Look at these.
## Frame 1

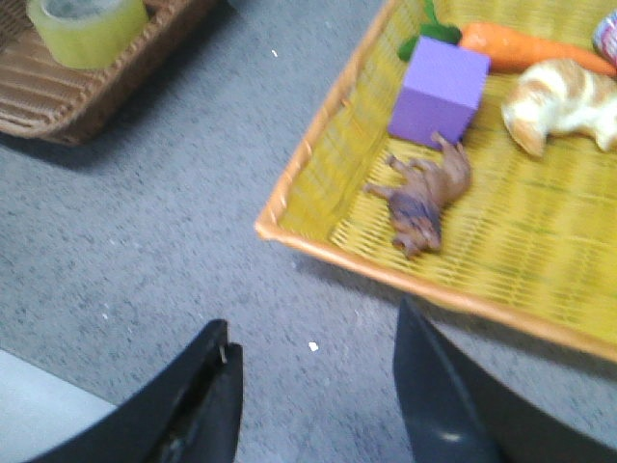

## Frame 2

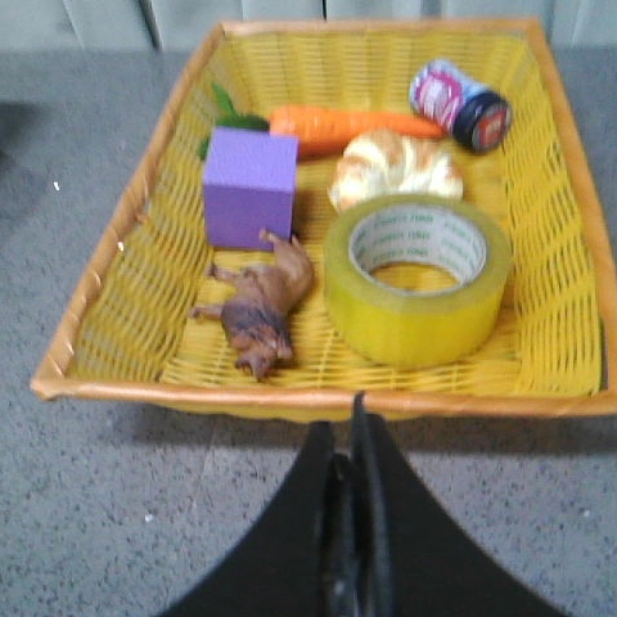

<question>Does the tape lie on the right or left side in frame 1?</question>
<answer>left</answer>
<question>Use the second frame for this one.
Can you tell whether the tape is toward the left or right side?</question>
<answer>right</answer>
